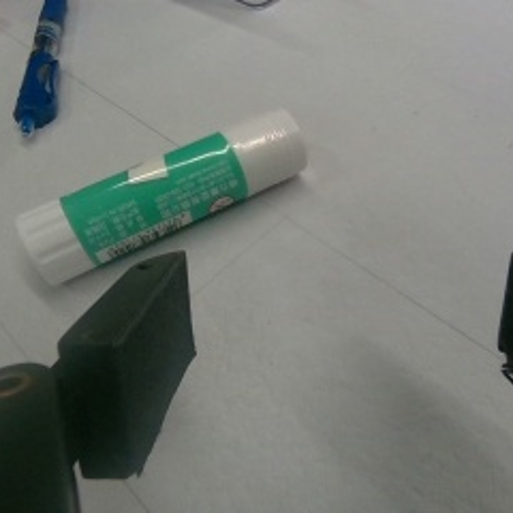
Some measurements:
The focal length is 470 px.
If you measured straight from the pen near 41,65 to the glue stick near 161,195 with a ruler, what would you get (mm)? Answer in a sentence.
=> The glue stick near 161,195 lies at a distance from the pen near 41,65 of about 131 millimeters.
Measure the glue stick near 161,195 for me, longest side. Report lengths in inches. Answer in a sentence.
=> Taking its longest dimension, the glue stick near 161,195 measures about 3.8 inches.
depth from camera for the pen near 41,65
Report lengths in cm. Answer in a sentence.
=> Along the camera's viewing axis, the pen near 41,65 is 22.3 centimeters out.
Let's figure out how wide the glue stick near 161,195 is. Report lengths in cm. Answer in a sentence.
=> The width across the glue stick near 161,195 works out to 2.4 centimeters.
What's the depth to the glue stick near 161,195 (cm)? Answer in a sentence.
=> From where the picture was taken, the glue stick near 161,195 is about 15.0 centimeters away.
